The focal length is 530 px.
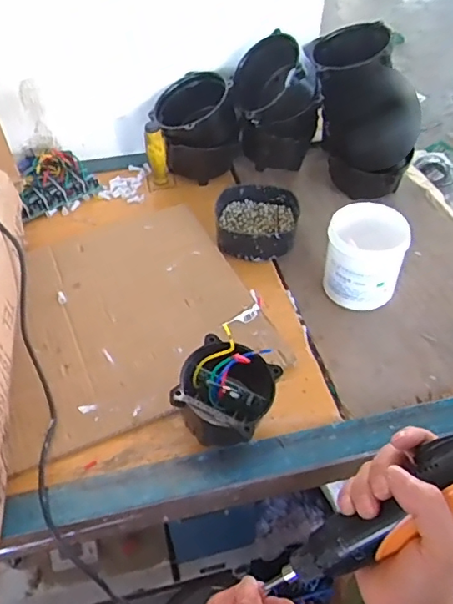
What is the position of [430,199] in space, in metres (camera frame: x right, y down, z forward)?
(0.341, -0.171, 0.884)

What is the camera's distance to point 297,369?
24.55 inches

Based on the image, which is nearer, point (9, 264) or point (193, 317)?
point (9, 264)

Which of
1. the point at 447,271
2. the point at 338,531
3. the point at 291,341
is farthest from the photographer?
the point at 447,271

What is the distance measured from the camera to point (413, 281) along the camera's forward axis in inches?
29.44

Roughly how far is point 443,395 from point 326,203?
39.2 cm

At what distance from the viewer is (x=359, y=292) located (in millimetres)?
672

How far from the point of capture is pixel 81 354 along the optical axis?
63.5cm

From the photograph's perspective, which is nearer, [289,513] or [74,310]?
[74,310]

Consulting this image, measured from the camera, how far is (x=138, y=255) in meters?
0.75

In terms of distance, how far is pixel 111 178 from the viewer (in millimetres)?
902

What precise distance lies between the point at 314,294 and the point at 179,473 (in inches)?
12.34

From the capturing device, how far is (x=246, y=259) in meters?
0.75

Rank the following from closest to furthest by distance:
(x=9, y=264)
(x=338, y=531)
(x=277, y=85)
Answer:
(x=338, y=531) → (x=9, y=264) → (x=277, y=85)

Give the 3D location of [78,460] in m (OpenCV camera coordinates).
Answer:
(-0.154, 0.165, 0.545)

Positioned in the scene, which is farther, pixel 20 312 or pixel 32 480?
pixel 20 312

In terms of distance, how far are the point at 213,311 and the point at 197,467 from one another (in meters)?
0.21

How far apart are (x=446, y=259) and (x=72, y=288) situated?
1.769 ft

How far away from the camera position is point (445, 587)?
34.0 cm

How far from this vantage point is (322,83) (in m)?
0.88

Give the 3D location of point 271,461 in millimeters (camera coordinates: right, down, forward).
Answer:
(46, 164, 543)

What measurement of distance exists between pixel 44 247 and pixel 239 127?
37.8 centimetres

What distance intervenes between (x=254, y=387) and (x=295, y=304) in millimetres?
194
